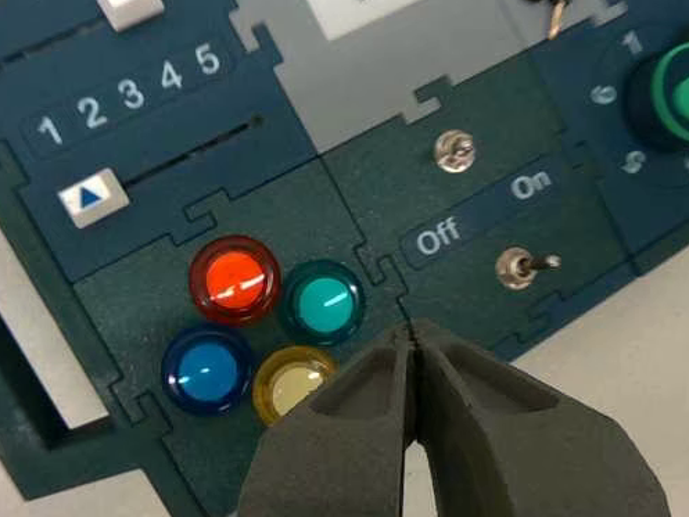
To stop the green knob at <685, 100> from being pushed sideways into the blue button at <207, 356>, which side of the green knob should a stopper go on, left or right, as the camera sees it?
Left
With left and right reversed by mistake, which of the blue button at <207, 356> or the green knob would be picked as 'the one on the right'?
The blue button
